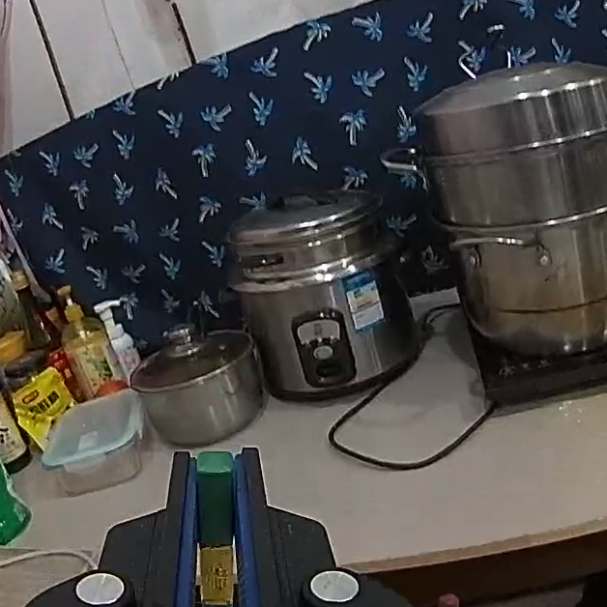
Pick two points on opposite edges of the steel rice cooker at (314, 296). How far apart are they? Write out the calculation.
Real size ≈ 22.6 cm
Endpoints: (242, 318), (398, 273)
Size in pixels = √((398 − 242)² + (318 − 273)²) = 162 px
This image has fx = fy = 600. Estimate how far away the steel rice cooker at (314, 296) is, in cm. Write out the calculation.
Distance = focal length × real size / size in pixels = 600 × 22.6 / 162 = 83.7 cm
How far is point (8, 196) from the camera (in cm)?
117.6
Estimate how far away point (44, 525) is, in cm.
75.7
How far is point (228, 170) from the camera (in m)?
1.03
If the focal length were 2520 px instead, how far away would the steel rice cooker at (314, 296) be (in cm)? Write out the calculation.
Distance = focal length × real size / size in pixels = 2520 × 22.6 / 162 = 351.6 cm
